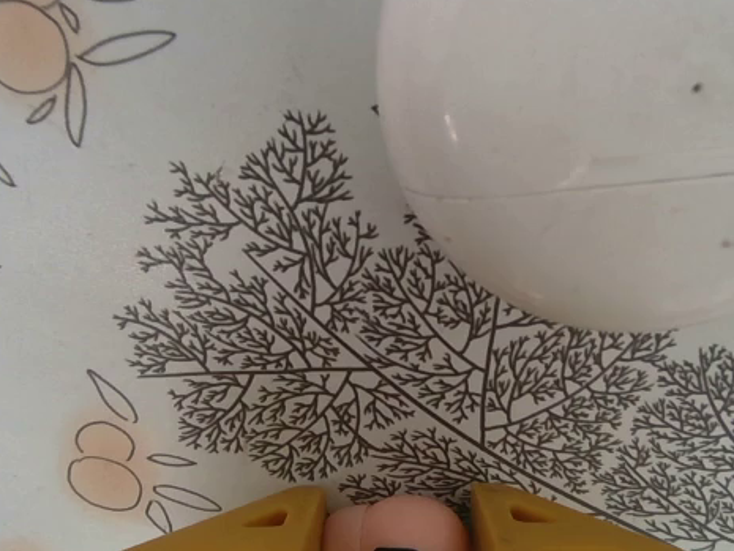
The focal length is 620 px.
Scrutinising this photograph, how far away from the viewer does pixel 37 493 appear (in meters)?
0.093

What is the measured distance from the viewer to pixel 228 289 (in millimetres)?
79

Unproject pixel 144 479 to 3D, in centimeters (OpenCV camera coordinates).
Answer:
(-3.2, 3.0, 9.1)

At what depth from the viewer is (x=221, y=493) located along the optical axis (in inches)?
3.62

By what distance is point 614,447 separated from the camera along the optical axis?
3.40 inches

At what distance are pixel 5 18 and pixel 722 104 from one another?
0.071 meters

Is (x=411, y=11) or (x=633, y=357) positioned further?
(x=633, y=357)

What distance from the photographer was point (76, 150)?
7.3cm

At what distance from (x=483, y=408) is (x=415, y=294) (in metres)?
0.020

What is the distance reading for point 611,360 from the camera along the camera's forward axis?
0.081m

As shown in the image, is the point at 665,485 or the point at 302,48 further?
the point at 665,485

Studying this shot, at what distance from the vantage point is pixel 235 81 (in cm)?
6.9

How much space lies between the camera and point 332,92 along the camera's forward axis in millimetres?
69

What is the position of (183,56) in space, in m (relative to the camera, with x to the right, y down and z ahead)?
(-0.020, -0.024, 0.068)

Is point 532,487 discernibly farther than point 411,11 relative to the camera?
Yes

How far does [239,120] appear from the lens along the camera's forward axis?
0.071m

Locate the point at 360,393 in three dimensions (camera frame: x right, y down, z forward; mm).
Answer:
(-1, 16, 84)

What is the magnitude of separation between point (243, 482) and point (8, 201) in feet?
0.160

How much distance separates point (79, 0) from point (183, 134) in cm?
1.7

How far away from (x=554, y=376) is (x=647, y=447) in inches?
0.75
